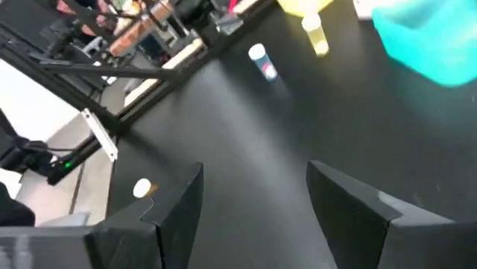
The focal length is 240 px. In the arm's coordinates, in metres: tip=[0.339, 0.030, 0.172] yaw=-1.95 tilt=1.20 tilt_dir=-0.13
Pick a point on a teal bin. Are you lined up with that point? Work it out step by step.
Teal bin: at (426, 28)
Spot straight below the gripper: (356, 268)
Offset right in the image: about 0.176 m
Offset up in the image: about 0.251 m
Image right, in the arm's axes = (cos(yaw), sin(yaw)) = (cos(-1.95), sin(-1.95)) = (-0.370, -0.929)
Image up, in the arm's axes = (-sin(yaw), cos(yaw)) = (0.929, -0.370)
Move = offset right * image right + offset up * image up = 0.176 * (-0.370, -0.929) + 0.251 * (0.929, -0.370) = (0.168, -0.256) m
Goal = tip + move = (0.339, 0.030) + (0.168, -0.256) = (0.507, -0.226) m
Distance to move = sqrt(0.168^2 + (-0.256)^2) = 0.306 m
Lined up (within 0.02 m)? 0.306 >= 0.02, so no
